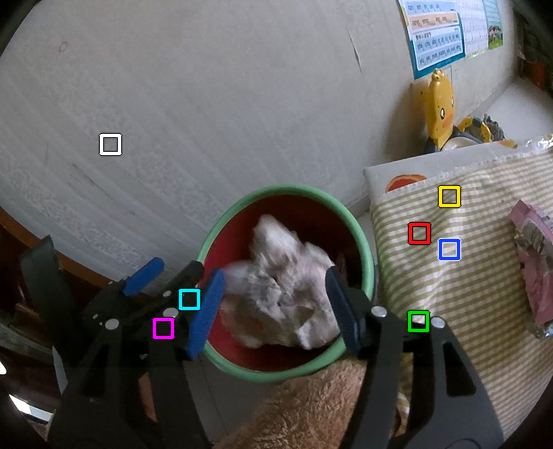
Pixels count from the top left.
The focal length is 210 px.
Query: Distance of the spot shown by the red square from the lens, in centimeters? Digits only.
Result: 19
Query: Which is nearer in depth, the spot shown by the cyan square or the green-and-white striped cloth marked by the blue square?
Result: spot shown by the cyan square
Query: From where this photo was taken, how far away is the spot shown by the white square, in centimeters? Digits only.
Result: 28
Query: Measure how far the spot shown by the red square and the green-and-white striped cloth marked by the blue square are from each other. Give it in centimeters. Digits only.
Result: 4
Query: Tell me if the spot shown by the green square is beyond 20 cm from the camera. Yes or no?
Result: no
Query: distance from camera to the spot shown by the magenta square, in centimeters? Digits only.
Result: 6
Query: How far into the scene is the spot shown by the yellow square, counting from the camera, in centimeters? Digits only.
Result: 19
